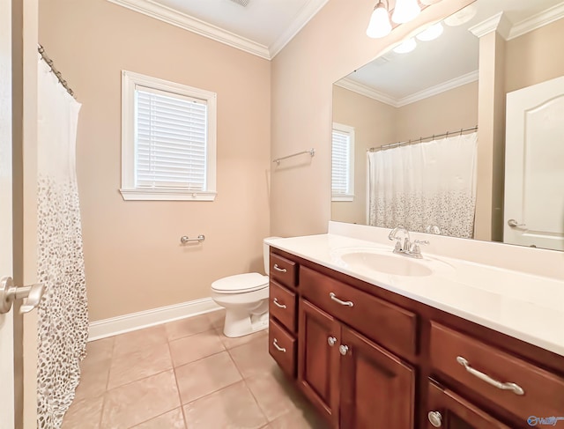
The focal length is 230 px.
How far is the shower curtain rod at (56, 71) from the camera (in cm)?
123.2
